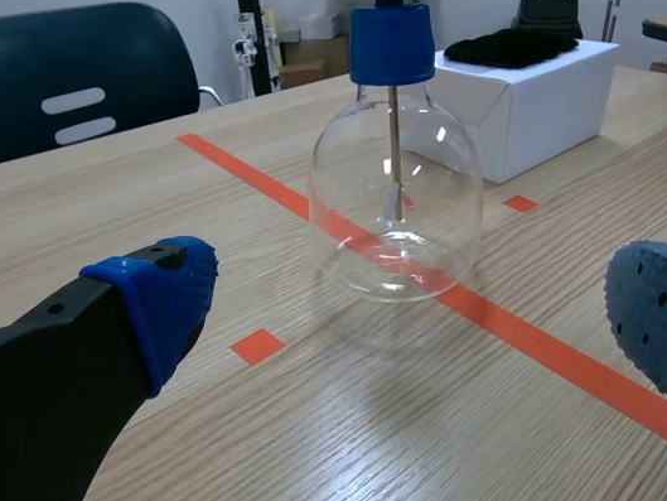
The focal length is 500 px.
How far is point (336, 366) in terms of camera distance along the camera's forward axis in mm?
231

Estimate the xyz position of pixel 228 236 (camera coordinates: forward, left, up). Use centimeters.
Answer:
(34.0, 7.0, 0.9)

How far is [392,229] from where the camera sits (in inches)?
9.16

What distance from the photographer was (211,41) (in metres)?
1.937

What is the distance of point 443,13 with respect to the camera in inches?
99.95

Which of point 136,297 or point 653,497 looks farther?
point 653,497

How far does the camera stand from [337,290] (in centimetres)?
28.0

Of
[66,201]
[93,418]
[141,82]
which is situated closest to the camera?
[93,418]

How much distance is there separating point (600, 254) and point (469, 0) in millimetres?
2596

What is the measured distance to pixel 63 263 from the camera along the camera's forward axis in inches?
12.86

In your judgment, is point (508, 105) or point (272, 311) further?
point (508, 105)

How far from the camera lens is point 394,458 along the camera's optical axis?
7.35 inches

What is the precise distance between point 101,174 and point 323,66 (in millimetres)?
2165

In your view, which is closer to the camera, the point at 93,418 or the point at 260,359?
the point at 93,418

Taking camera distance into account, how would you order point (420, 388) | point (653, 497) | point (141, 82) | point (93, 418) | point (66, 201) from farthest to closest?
point (141, 82) → point (66, 201) → point (420, 388) → point (653, 497) → point (93, 418)

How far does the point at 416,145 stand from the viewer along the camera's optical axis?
0.227 meters

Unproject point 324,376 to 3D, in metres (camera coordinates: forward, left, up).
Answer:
(0.226, 0.004, -0.058)

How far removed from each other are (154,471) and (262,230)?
183mm

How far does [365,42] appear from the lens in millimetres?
219

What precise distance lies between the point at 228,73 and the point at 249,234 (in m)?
1.889

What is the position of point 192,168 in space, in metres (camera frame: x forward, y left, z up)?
(0.445, 0.123, 0.072)

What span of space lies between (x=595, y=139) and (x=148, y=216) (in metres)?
0.392

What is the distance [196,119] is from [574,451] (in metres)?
0.507
